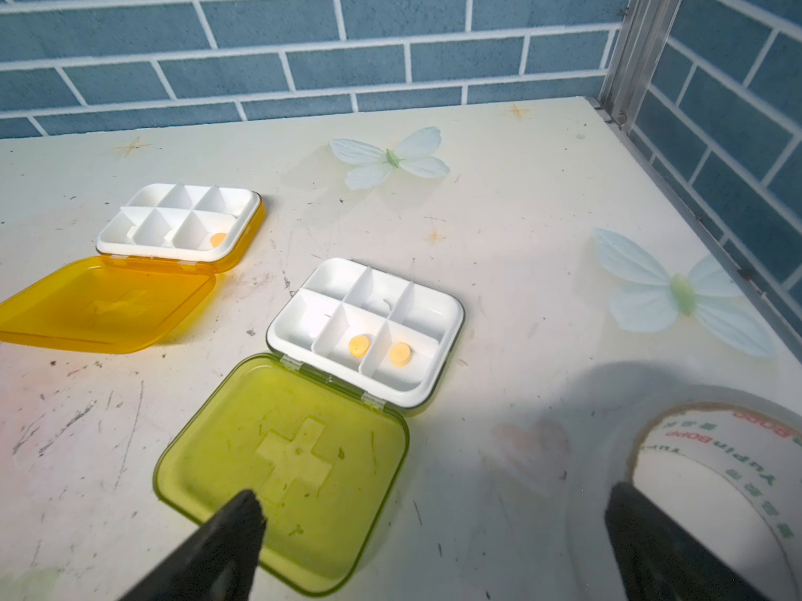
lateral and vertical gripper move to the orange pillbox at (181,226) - 16.4 cm left; 2.4 cm up.
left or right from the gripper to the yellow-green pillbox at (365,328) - Left.
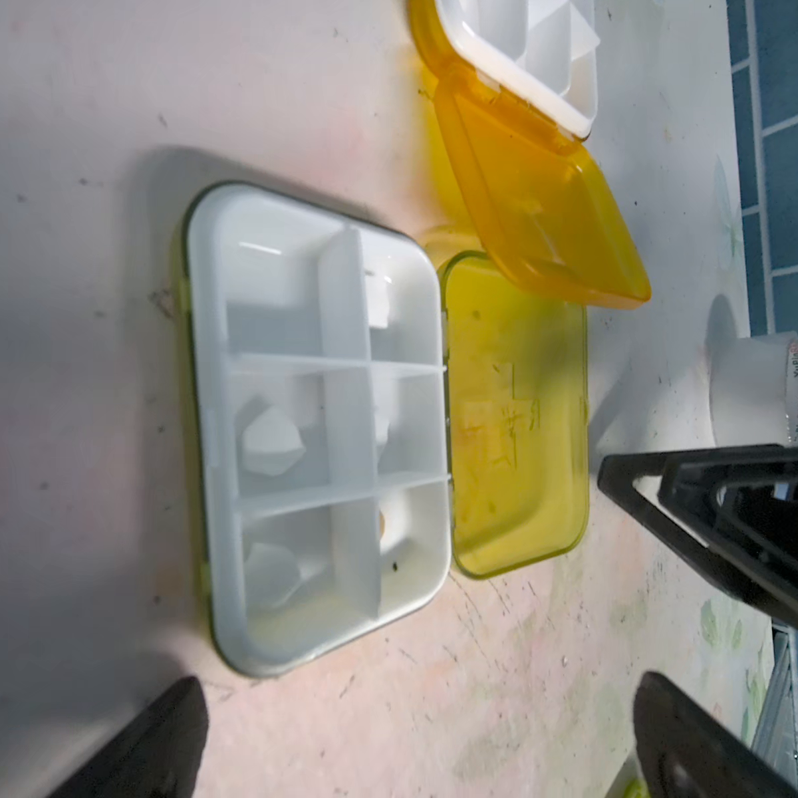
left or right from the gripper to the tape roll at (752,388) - Right.
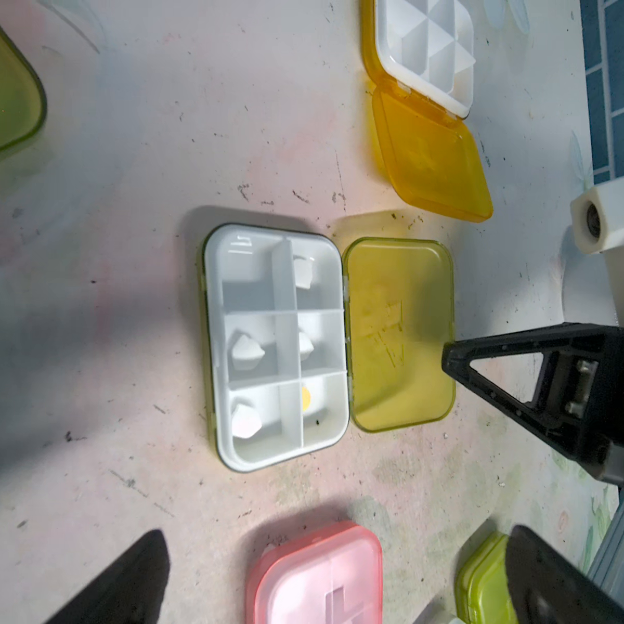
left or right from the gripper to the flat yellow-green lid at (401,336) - Right.
